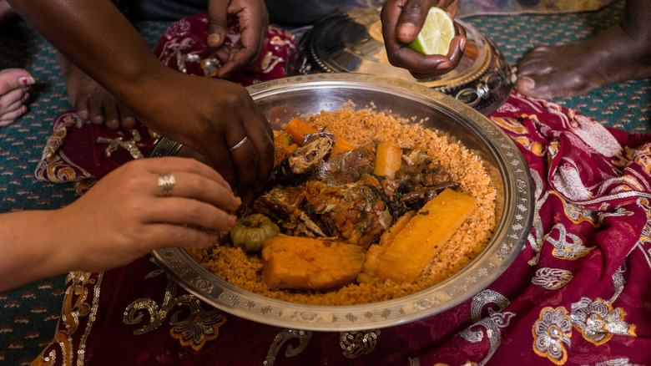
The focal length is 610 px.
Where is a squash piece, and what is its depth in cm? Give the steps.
Position in the image: (310, 262)
Edges: (262, 262), (363, 263)
Size in pixels = √((363 - 262)² + (263 - 262)²) = 101 px
True size ≈ 11.1 cm
Distance from the camera = focal length · true size / size in pixels = 610 · 11.1 / 101 = 67.0 cm
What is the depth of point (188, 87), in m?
0.67
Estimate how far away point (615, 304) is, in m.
0.72
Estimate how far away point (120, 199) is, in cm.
53.5
